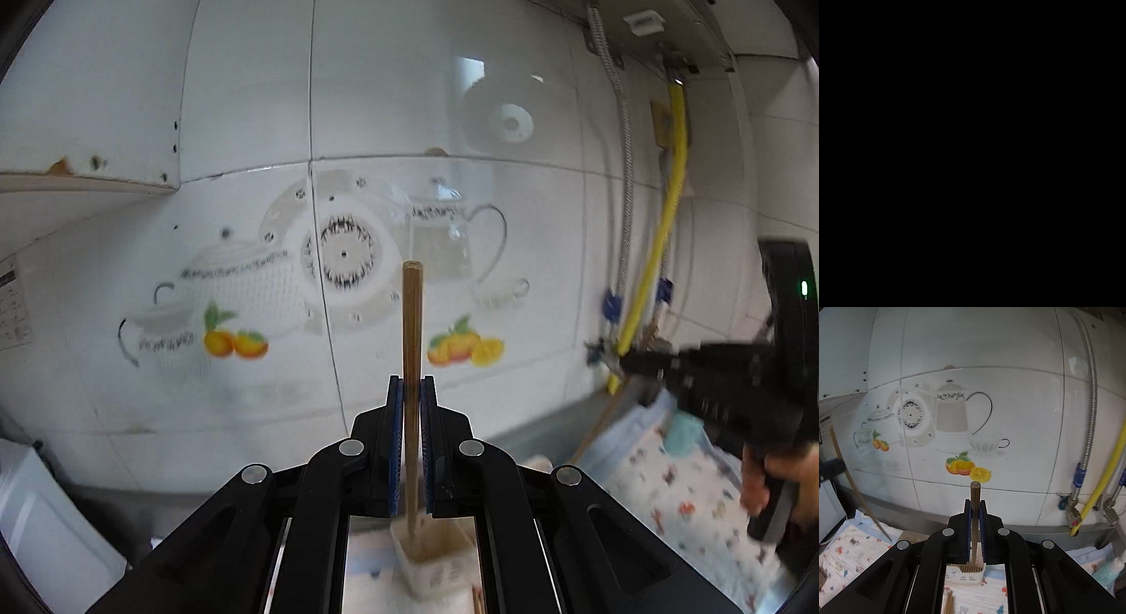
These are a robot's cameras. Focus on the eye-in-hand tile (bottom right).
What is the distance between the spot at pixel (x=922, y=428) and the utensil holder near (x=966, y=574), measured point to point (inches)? ~12.7 inches
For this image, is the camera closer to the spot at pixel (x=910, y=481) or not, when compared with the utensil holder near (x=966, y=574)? No
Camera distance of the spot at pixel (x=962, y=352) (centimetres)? 21.6 centimetres or so.
